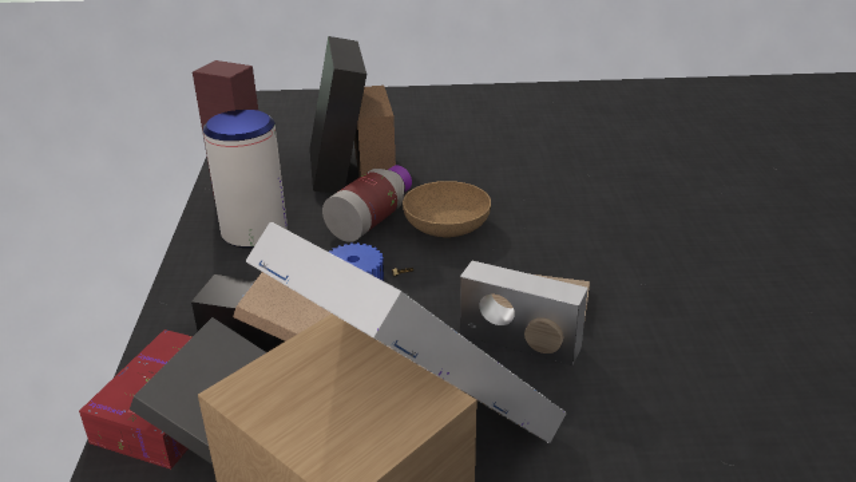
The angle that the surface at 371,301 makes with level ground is 40°.
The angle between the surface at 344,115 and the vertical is 0°.
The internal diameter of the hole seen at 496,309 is 3.0 centimeters.
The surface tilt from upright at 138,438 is 0°.
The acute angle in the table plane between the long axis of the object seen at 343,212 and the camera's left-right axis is 58°.
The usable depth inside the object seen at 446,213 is 2.1 centimeters.
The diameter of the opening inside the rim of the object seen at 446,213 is 8.5 centimeters.
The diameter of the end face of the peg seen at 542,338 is 3.0 centimeters.
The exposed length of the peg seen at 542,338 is 0.6 centimeters.
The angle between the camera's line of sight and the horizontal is 32°.
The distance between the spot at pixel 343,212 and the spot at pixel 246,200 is 9.2 centimeters.
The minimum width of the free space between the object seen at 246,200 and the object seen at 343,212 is 3.8 centimeters.
